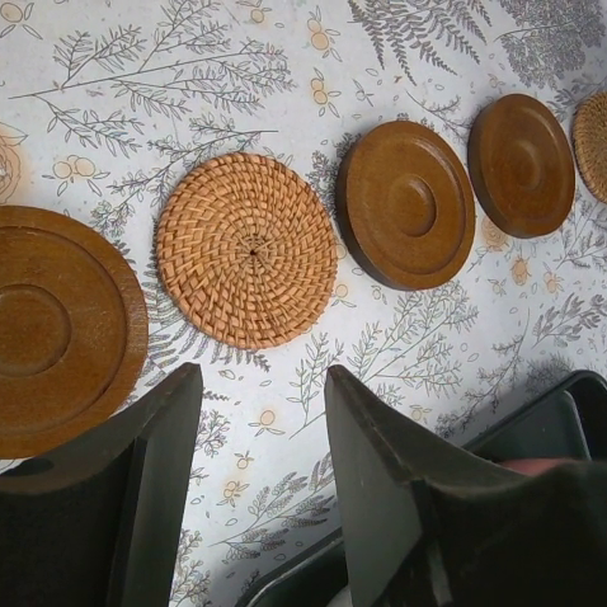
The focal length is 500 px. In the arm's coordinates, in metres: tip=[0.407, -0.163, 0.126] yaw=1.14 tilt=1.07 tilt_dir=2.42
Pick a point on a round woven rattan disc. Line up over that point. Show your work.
Round woven rattan disc: at (246, 240)
Where the gripper would land: (162, 372)
Gap right in the image ≈ 0.043 m
Gap up in the image ≈ 0.070 m
Image right, in the arm's axes = (cos(yaw), sin(yaw)) = (cos(1.14), sin(1.14)) = (0.418, 0.909)
Image up, in the arm's axes = (-sin(yaw), cos(yaw)) = (-0.909, 0.418)
Move = gap right × image right + gap up × image up = 0.043 × (0.418, 0.909) + 0.070 × (-0.909, 0.418) = (-0.046, 0.068) m
Goal = tip + move = (0.407, -0.163) + (-0.046, 0.068) = (0.361, -0.095) m
Distance to move = √((-0.046)² + 0.068²) = 0.082 m
Lined up already (within 0.02 m)? 0.082 ≥ 0.02, so no
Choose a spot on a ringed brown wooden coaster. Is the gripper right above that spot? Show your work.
Ringed brown wooden coaster: at (520, 159)
Where the gripper would land: (162, 372)
Gap right in the image ≈ 0.266 m
Gap up in the image ≈ 0.160 m
Image right, in the arm's axes = (cos(yaw), sin(yaw)) = (cos(1.14), sin(1.14)) = (0.418, 0.909)
Image up, in the arm's axes = (-sin(yaw), cos(yaw)) = (-0.909, 0.418)
Move = gap right × image right + gap up × image up = 0.266 × (0.418, 0.909) + 0.160 × (-0.909, 0.418) = (-0.034, 0.309) m
Goal = tip + move = (0.407, -0.163) + (-0.034, 0.309) = (0.373, 0.146) m
Distance to move = √((-0.034)² + 0.309²) = 0.311 m
Lined up (within 0.02 m)? 0.311 ≥ 0.02, so no
